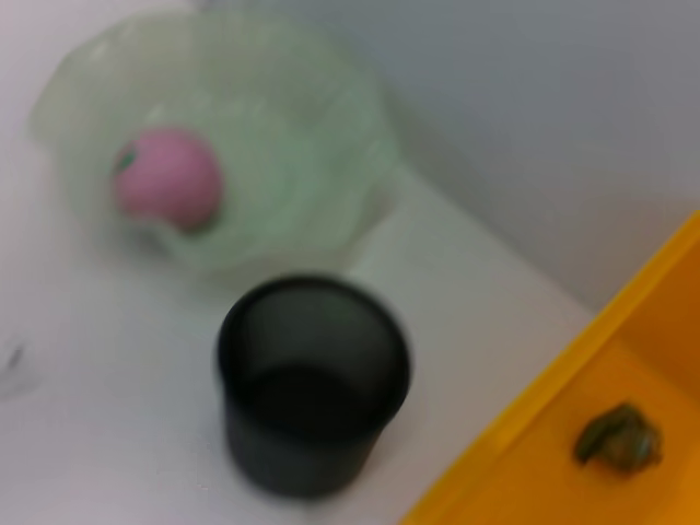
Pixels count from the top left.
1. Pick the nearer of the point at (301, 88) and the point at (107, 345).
point at (107, 345)
